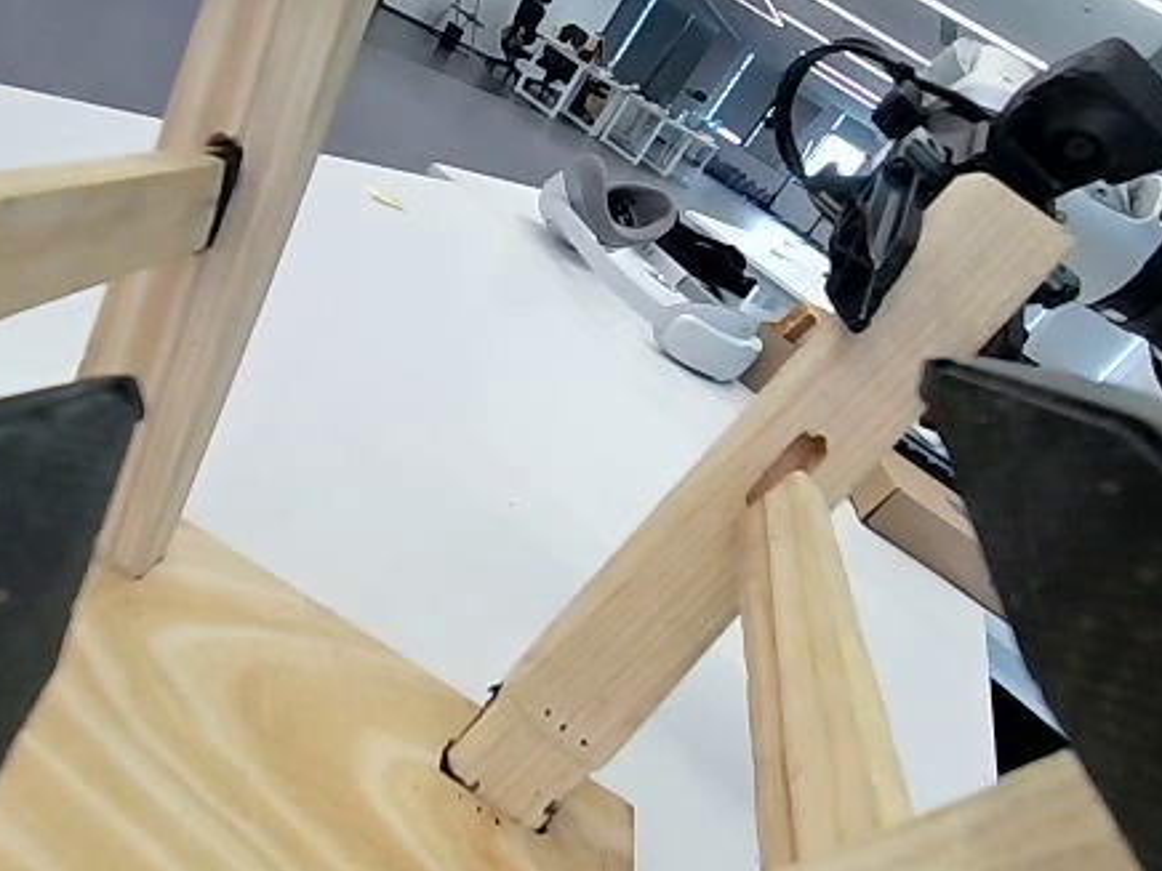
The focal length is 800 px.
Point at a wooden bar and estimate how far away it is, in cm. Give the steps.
Position in the image: (632, 635)
Edge pixels: (483, 798), (1021, 203)
Span in pixels = √((1021 - 483)² + (798 - 203)²) = 802 px
Real span ≈ 23.8 cm
Distance from the camera = focal length · real span / span in pixels = 800 · 23.8 / 802 = 23.7 cm
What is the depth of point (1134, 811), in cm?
6.4
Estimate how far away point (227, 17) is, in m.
0.189
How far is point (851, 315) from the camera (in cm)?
22.6
